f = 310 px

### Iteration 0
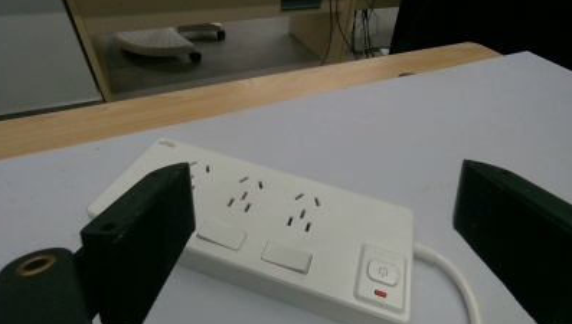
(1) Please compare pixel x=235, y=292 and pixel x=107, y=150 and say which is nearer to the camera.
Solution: Pixel x=235, y=292.
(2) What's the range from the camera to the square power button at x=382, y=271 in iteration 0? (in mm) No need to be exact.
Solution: 189 millimetres.

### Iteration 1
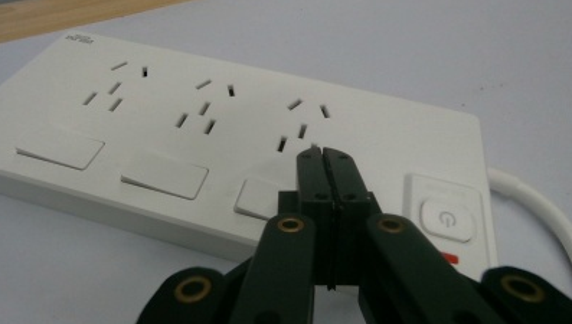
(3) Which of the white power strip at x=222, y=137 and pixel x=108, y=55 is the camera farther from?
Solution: Pixel x=108, y=55.
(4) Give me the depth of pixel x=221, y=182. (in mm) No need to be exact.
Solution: 115 millimetres.
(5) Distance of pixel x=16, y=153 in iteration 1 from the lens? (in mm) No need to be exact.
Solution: 119 millimetres.
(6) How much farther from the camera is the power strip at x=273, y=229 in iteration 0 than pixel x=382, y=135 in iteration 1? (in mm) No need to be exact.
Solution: 76 millimetres.
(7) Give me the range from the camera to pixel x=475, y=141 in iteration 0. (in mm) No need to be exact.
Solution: 338 millimetres.
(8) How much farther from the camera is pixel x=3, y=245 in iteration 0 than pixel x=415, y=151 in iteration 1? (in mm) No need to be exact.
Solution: 84 millimetres.
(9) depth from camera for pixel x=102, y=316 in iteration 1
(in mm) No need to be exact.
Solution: 111 millimetres.
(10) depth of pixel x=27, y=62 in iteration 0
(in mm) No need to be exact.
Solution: 1099 millimetres.
